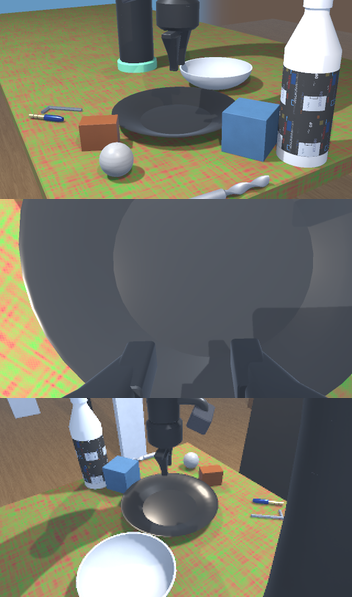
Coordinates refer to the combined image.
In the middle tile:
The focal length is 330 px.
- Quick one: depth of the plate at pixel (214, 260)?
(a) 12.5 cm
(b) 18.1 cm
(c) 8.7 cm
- b
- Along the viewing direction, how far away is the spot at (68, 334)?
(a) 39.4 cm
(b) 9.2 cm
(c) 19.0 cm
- c
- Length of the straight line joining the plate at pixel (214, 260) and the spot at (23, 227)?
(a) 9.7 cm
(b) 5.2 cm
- a
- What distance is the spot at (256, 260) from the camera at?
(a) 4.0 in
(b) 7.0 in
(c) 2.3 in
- b
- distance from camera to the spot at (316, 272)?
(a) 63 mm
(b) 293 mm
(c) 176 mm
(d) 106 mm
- c
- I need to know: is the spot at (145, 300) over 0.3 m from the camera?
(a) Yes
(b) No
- b
